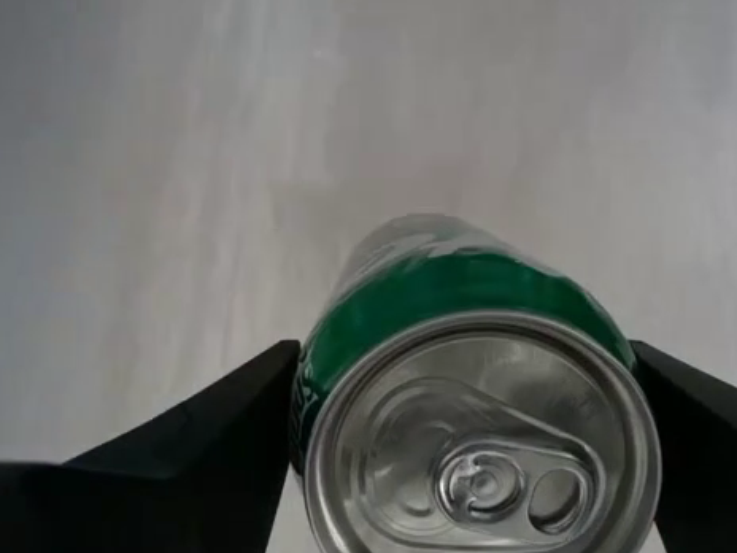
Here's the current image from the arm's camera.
How far does the camera sit from the spot at pixel (713,533) in cm? A rough figure will do. Answer in JSON.
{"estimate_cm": 7}

What is the Euclidean distance between the spot at pixel (227,526) and the spot at pixel (629,466) in cm? A rough figure will do. Answer in JSON.
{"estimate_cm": 6}

Checking: how far is the spot at pixel (318,215) from my camera right now in cm? A rough figure will do. Answer in JSON.
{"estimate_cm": 23}

If you measured straight from the spot at pixel (726,26) to the spot at pixel (318,215) with a ruler, what would you get in cm? A rough figure will do. Answer in JSON.
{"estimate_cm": 22}

Depth to the spot at pixel (726,26), please. In cm, please. A rough figure will do. Answer in JSON.
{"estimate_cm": 24}

